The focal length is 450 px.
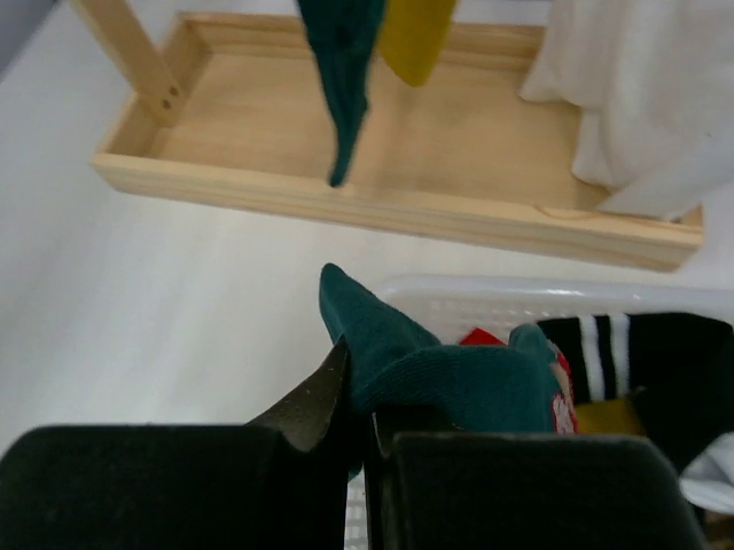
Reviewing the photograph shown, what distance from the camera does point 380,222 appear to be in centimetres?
42.2

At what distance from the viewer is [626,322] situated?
278 mm

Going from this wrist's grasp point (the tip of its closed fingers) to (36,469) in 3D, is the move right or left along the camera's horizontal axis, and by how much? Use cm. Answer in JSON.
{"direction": "left", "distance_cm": 2.0}

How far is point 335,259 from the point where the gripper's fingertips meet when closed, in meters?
0.285

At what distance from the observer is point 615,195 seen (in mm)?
348

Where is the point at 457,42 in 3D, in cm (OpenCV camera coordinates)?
(9.7, -25.5, 48.2)

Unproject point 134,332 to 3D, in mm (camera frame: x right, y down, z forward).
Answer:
(-222, 52, 427)

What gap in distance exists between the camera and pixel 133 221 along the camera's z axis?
48.5 cm

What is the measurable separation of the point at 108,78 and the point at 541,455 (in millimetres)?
726

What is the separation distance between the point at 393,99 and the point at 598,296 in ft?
1.085

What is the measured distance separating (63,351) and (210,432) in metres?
0.489

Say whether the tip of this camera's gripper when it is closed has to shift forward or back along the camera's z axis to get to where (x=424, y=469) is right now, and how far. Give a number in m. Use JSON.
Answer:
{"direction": "back", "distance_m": 0.117}

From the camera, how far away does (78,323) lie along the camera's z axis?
440mm

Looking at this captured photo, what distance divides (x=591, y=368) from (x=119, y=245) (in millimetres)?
459

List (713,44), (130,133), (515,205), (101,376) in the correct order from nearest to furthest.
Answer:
(713,44)
(515,205)
(101,376)
(130,133)

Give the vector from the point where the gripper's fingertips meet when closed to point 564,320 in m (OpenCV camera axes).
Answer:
(0.132, 0.007, 0.141)

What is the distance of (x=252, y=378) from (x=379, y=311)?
0.945 feet

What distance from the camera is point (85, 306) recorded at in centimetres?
44.7

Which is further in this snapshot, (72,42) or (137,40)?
(72,42)

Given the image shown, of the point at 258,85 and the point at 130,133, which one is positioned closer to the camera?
the point at 130,133

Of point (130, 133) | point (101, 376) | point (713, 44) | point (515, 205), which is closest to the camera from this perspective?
point (713, 44)

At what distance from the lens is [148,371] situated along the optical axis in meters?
0.408

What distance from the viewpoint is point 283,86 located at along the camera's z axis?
535mm

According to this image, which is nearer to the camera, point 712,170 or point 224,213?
point 712,170

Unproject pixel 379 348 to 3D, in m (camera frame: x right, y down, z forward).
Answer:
(0.003, 0.018, 0.116)

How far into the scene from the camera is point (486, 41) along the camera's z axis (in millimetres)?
472

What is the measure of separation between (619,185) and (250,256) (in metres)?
0.340
